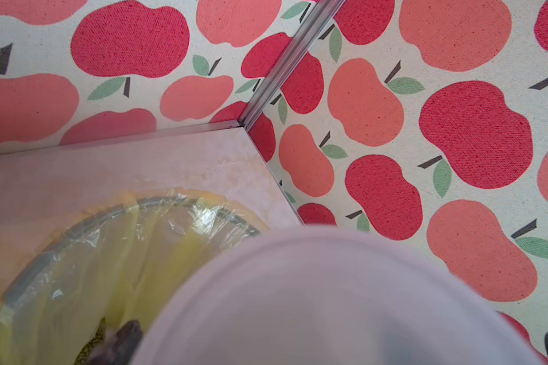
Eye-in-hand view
To line the gripper up with the yellow plastic bag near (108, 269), it needs to move 0.116 m left.
Depth-wise, along the approach, the yellow plastic bag lies in front of the fingers by 0.103 m.
